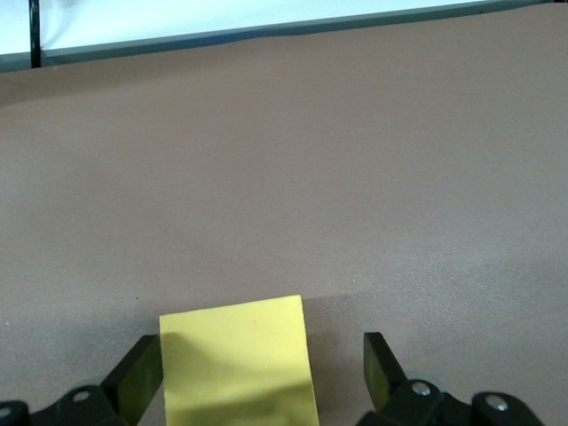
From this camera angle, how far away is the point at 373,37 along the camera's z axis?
0.261 m

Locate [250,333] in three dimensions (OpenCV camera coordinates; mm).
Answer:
(-15, 51, 148)

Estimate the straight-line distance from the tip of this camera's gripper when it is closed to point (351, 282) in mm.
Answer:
73

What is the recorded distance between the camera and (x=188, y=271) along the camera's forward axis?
218mm

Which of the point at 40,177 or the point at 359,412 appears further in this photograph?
the point at 40,177

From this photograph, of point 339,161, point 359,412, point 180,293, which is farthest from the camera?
point 339,161

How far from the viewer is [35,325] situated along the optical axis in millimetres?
212

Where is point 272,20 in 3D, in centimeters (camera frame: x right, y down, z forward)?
(-1.1, -15.6, 27.5)

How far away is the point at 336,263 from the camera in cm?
21.6

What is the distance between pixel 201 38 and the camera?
0.276 m

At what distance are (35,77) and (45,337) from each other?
194 mm

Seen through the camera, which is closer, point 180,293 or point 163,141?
point 180,293

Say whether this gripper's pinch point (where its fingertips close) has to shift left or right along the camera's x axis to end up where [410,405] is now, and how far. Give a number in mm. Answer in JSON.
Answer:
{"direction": "right", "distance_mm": 46}

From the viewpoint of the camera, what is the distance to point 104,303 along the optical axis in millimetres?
215

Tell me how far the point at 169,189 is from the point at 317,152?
0.104 meters

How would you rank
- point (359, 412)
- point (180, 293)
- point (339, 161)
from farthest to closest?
1. point (339, 161)
2. point (180, 293)
3. point (359, 412)

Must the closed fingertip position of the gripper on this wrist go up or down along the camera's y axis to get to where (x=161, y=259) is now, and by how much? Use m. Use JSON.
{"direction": "up", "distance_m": 0.031}

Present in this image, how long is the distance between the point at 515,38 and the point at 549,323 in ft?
0.673

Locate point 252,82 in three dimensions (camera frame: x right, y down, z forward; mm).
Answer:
(-25, -98, 254)

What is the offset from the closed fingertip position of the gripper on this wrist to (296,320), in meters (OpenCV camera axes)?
(0.016, -0.014, -0.015)

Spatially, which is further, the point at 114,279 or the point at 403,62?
the point at 403,62

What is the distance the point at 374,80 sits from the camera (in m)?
0.251

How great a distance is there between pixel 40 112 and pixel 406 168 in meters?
0.270

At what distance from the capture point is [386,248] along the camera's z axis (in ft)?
0.712

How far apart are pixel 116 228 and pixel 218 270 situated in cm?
7.6

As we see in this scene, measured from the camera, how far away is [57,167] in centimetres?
24.2

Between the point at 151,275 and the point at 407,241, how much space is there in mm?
165
